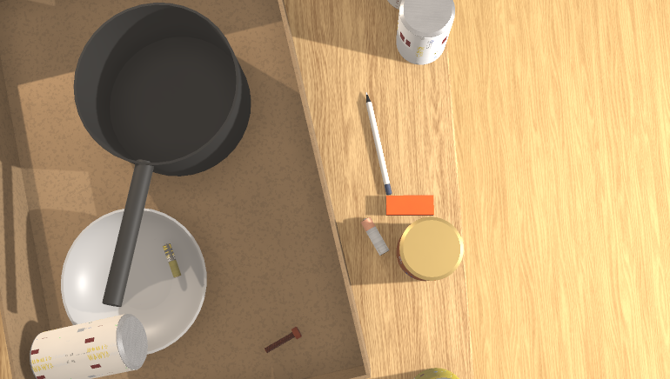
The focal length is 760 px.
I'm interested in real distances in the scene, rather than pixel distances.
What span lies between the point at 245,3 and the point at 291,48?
0.172 meters

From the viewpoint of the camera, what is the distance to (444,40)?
0.941 meters

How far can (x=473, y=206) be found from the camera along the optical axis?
1.796 metres

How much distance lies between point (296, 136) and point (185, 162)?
16.3 centimetres

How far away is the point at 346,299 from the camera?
979mm

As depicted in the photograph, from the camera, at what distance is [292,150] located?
1.006m

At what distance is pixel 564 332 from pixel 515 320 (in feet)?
0.374

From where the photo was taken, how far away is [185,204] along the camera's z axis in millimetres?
1003

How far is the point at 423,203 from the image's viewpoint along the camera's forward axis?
978 mm

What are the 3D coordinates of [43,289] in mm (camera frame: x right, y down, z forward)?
(-384, 132, 997)

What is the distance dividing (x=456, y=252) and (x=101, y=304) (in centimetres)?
46.1

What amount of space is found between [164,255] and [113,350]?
16.7 centimetres

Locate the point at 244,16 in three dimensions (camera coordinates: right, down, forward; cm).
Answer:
(-12.3, -23.6, 103.1)

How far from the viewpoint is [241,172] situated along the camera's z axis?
39.56 inches

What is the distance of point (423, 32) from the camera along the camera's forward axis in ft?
2.936

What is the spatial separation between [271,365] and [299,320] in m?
0.067

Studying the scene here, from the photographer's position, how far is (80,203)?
1.009 m

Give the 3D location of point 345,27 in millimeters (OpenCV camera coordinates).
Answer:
(14, -220, 1026)
